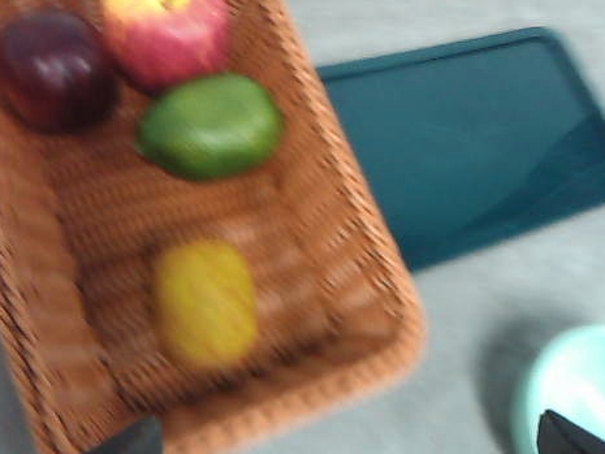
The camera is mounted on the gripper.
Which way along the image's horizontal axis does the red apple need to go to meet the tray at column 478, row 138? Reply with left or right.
right

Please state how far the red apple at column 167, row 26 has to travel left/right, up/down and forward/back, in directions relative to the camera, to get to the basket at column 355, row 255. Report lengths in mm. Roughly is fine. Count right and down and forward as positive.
+102, +122, +20

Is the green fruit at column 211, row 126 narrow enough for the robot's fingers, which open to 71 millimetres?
Yes

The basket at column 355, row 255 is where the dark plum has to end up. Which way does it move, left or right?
right

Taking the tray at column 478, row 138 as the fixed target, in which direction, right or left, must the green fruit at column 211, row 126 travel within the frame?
right

